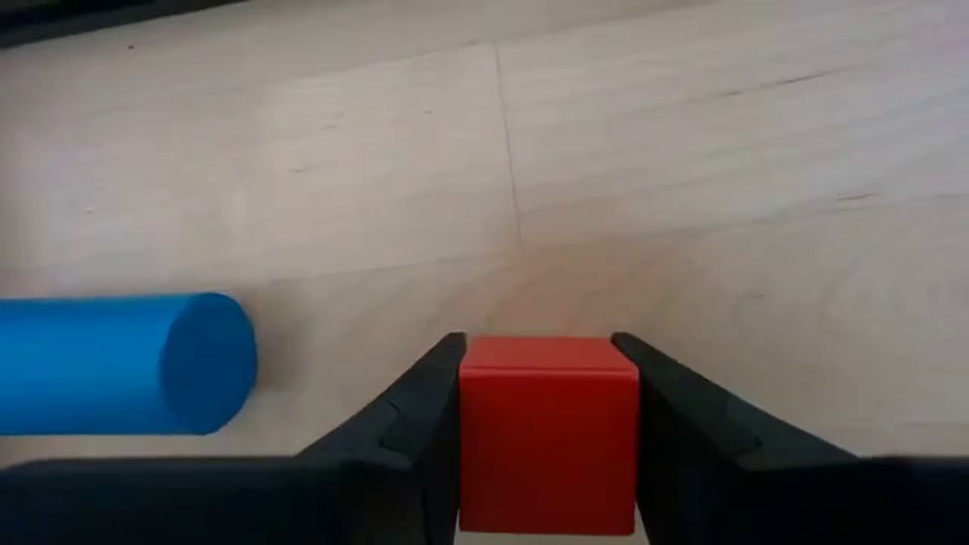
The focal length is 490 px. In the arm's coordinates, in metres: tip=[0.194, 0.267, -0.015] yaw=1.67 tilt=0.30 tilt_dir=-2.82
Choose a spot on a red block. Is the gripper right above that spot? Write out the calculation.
Red block: at (547, 432)
Where the gripper would land: (533, 363)
Offset right in the image ≈ 0.001 m
Offset up in the image ≈ -0.002 m
Image right, in the arm's axes = (cos(yaw), sin(yaw)) = (cos(1.67), sin(1.67)) = (-0.099, 0.995)
Image up, in the arm's axes = (-sin(yaw), cos(yaw)) = (-0.995, -0.099)
Move = offset right * image right + offset up * image up = 0.001 * (-0.099, 0.995) + (-0.002) * (-0.995, -0.099) = (0.002, 0.001) m
New position = tip + move = (0.194, 0.267) + (0.002, 0.001) = (0.196, 0.268) m
Distance to move = sqrt(0.002^2 + 0.001^2) = 0.002 m
Lined up (within 0.02 m)? 0.002 < 0.02, so yes
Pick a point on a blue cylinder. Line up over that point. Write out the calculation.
Blue cylinder: at (123, 364)
Where the gripper would land: (533, 363)
Offset right in the image ≈ -0.069 m
Offset up in the image ≈ 0.007 m
Image right, in the arm's axes = (cos(yaw), sin(yaw)) = (cos(1.67), sin(1.67)) = (-0.099, 0.995)
Image up, in the arm's axes = (-sin(yaw), cos(yaw)) = (-0.995, -0.099)
Move = offset right * image right + offset up * image up = -0.069 * (-0.099, 0.995) + 0.007 * (-0.995, -0.099) = (0.000, -0.069) m
New position = tip + move = (0.194, 0.267) + (0.000, -0.069) = (0.194, 0.198) m
Distance to move = sqrt(0.000^2 + (-0.069)^2) = 0.069 m
Lined up before the move (within 0.02 m)? 0.069 >= 0.02, so no
